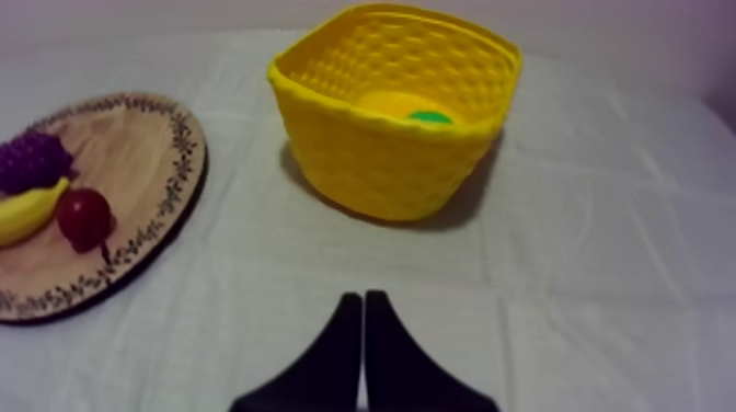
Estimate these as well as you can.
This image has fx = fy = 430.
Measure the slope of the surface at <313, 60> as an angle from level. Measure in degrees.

83

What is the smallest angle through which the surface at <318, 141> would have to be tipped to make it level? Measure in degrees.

85

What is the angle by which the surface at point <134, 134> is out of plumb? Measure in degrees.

83

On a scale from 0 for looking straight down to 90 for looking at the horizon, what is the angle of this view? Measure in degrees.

43

